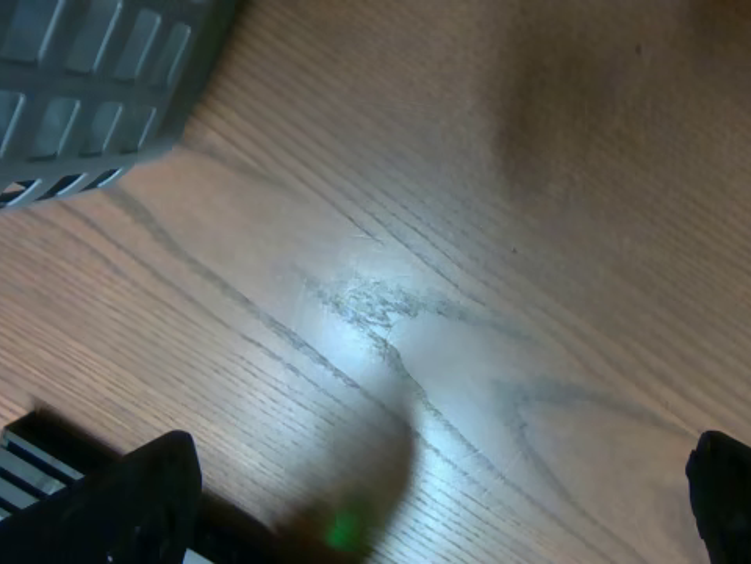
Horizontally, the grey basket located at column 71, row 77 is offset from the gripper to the left.
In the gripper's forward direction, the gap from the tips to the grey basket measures 0.099 m.
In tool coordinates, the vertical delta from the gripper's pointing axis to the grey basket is 0.061 m up.
